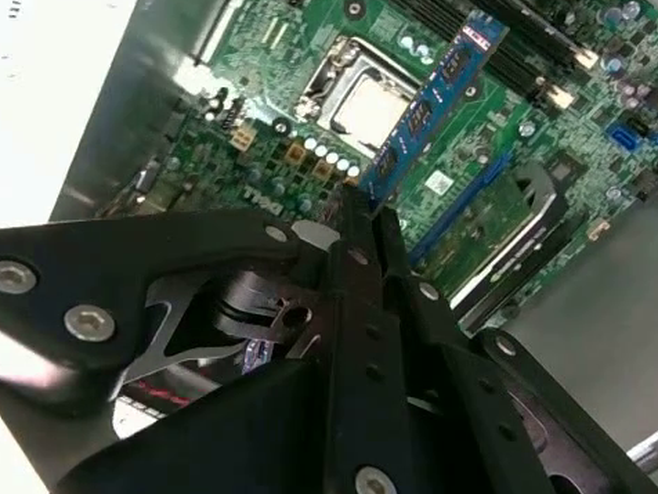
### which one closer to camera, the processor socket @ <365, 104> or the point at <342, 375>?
the point at <342, 375>

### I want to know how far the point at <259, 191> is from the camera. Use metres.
about 0.337 metres

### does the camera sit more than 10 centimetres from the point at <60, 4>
yes

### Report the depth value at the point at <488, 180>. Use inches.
about 12.1 inches

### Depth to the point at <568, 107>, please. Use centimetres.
about 29.8 centimetres

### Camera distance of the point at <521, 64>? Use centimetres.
about 28.4 centimetres

